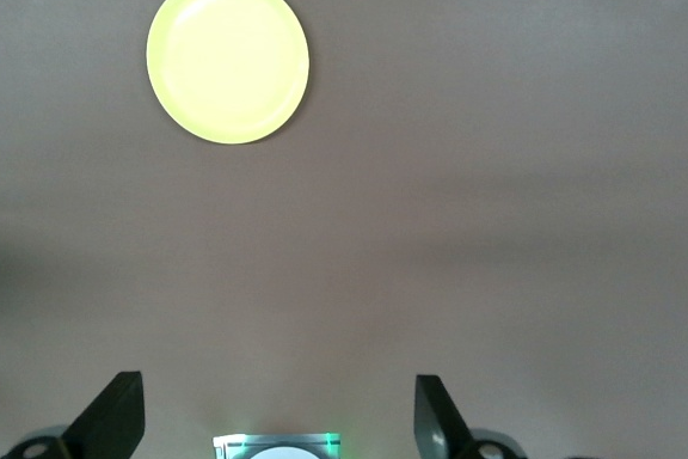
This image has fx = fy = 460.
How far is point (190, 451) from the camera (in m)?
0.72
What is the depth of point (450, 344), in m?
0.67
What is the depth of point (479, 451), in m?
0.10
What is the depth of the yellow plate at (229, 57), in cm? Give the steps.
Actual size ≈ 18.6 cm
Opposite edges: (146, 59), (308, 59)
Size in the image = 308 - 146 = 162 px
Distance = focal length * actual size / size in the image = 460 * 18.6 / 162 = 52.8 cm
